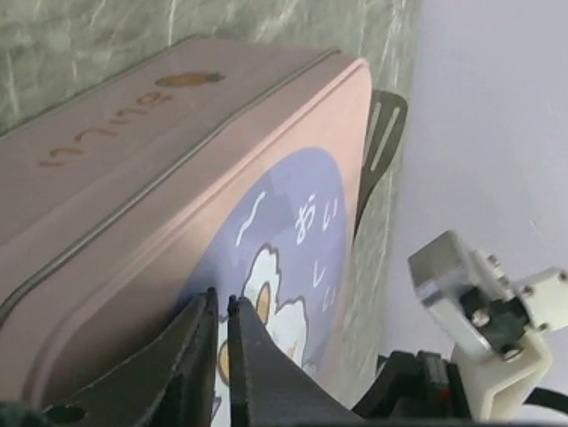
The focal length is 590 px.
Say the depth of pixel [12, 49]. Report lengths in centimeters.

15.9 centimeters

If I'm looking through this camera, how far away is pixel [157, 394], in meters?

0.083 meters

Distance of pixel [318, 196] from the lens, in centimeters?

20.9 centimeters

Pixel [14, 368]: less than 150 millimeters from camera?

Yes

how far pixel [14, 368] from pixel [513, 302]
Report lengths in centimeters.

17.5 centimeters

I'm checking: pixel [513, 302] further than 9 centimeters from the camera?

Yes

